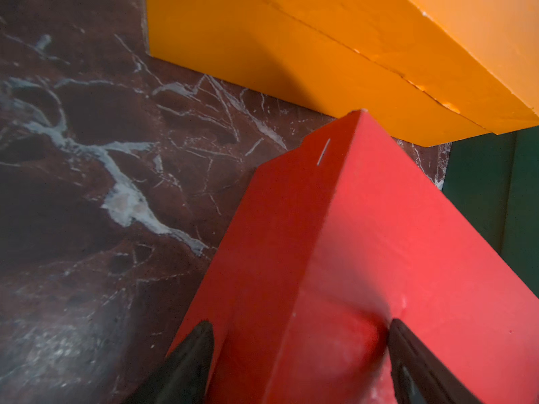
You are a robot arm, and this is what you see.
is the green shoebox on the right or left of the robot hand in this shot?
Right
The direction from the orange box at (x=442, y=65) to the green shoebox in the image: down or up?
Down
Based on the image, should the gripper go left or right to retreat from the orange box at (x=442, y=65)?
Left
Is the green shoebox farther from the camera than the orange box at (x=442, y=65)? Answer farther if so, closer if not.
Farther
